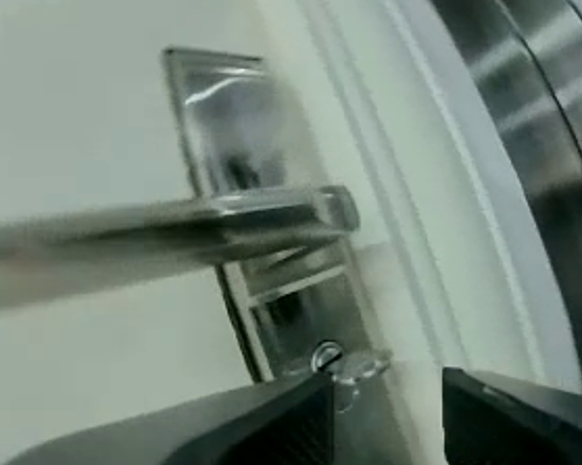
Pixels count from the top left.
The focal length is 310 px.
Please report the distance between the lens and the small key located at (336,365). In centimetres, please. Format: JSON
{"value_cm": 15.4}
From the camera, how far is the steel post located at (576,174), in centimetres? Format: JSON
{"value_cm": 32.5}
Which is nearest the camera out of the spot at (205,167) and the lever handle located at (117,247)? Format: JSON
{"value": "lever handle located at (117,247)"}
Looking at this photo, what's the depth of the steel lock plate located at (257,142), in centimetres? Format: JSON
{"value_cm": 17.6}
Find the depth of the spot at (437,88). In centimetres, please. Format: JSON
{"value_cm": 21.9}
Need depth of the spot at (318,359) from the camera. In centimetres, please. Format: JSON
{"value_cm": 15.1}
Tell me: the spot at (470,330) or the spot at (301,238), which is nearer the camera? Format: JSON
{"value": "spot at (301,238)"}
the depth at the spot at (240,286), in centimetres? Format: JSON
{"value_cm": 14.6}
